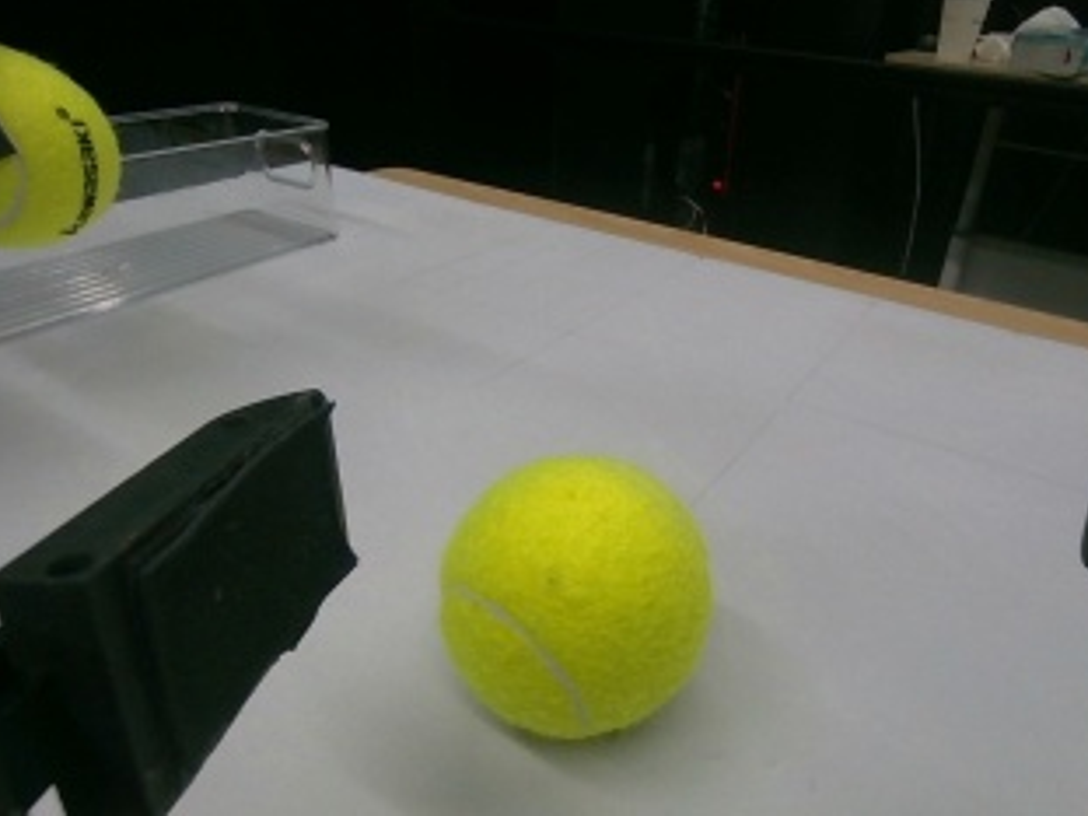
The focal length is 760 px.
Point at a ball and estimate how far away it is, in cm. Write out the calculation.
Pixel: (578, 597)
Endpoints: (575, 457), (575, 740)
Span in pixels = 740 - 457 = 283 px
Physical span: about 6.3 cm
Depth = focal length * physical span / span in pixels = 760 * 6.3 / 283 = 16.9 cm
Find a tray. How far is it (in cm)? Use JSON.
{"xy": [169, 201], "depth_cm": 39.1}
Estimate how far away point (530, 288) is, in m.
0.437
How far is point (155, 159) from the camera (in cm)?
37.8
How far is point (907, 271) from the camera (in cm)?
164.8
